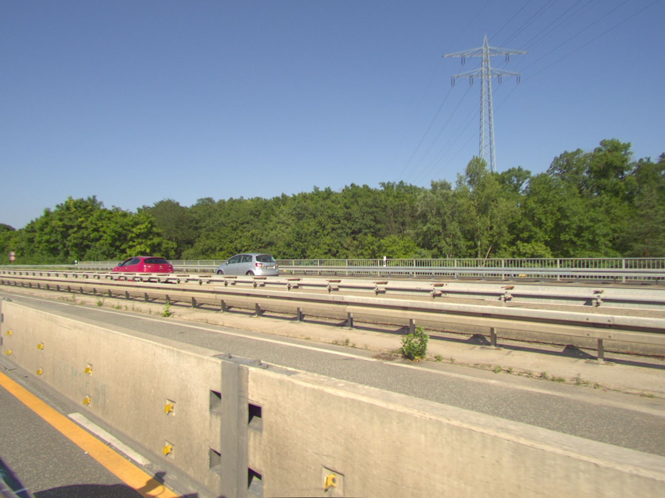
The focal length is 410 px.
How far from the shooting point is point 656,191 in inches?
2096

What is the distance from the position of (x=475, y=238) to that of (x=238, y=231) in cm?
3283

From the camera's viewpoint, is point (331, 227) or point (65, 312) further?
point (331, 227)

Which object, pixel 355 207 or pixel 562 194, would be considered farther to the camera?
pixel 355 207

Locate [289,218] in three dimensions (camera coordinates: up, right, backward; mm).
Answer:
(4014, -5683, -54858)

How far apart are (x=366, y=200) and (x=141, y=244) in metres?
33.0

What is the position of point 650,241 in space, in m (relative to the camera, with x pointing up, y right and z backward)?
(0.74, 32.08, -43.22)

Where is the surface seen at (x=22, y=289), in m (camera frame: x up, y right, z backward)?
(-2.04, -16.08, -20.88)

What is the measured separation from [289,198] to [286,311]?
181 feet

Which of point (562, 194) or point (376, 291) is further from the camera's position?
point (562, 194)

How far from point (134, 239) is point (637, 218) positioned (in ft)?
205

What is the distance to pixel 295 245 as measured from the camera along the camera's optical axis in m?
48.4

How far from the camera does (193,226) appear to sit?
7056 centimetres

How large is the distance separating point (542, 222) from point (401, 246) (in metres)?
15.7

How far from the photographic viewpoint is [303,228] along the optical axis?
166 ft

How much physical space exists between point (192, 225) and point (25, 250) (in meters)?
32.3

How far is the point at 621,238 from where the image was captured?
49350 millimetres

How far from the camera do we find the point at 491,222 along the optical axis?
4944 centimetres

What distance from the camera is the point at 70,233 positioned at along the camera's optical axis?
2295 inches

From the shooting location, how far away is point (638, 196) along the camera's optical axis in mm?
53974

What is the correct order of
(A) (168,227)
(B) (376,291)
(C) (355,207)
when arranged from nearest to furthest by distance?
(B) (376,291) → (C) (355,207) → (A) (168,227)

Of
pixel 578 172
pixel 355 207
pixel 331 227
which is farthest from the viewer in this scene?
pixel 578 172

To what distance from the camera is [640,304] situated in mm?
6499
